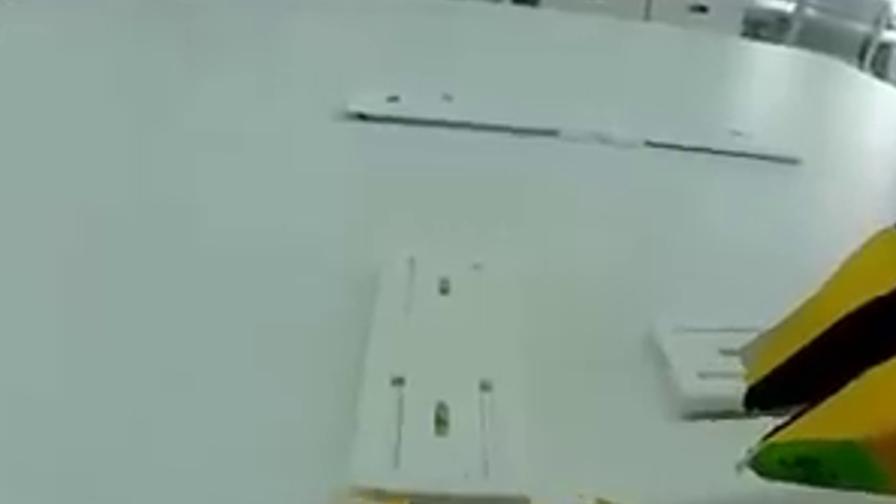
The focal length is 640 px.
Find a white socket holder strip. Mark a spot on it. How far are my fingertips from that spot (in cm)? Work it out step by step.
Where the fingertips would meet: pixel (463, 451), depth: about 12.4 cm
White socket holder strip: pixel (438, 433), depth: about 14.7 cm
Ahead = object depth - fingertip depth = 14.7 - 12.4 = 2.3 cm
Right of the fingertips: about -0.6 cm
Down from the fingertips: about 0.5 cm
Straight-line distance = sqrt(ahead^2 + right^2 + down^2) = sqrt(2.3^2 + (-0.6)^2 + 0.5^2) = 2.4 cm
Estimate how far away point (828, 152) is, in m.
0.410
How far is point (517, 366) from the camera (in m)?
0.173
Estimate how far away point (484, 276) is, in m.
0.214
